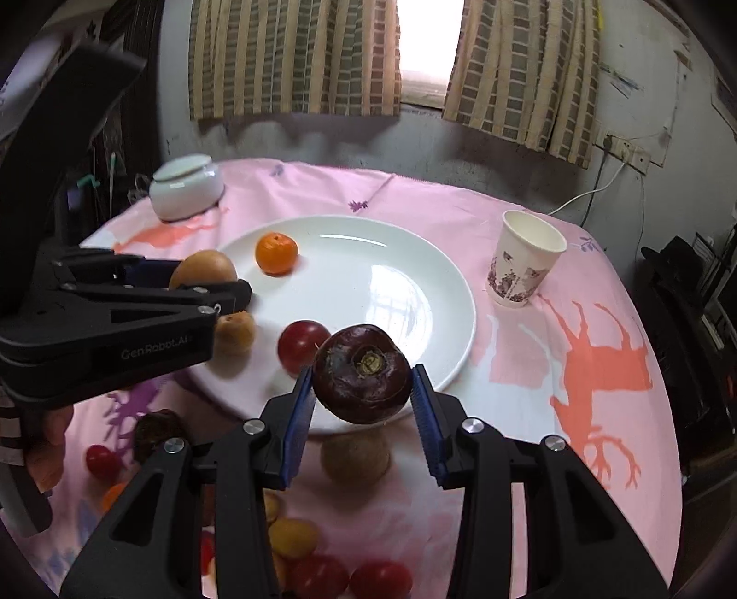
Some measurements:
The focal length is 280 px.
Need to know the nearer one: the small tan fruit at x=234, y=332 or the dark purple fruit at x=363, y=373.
dark purple fruit
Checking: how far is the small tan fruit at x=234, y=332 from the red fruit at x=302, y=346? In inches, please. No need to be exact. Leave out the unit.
2
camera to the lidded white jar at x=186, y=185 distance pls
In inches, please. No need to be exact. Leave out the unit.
14
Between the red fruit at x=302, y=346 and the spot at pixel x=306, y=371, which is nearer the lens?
spot at pixel x=306, y=371
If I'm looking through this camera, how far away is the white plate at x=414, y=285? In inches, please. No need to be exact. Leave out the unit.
11
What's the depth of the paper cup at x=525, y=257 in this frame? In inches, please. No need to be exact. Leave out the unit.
9
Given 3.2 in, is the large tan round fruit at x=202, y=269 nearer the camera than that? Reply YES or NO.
NO
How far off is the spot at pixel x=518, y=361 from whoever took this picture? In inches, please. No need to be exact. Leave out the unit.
9
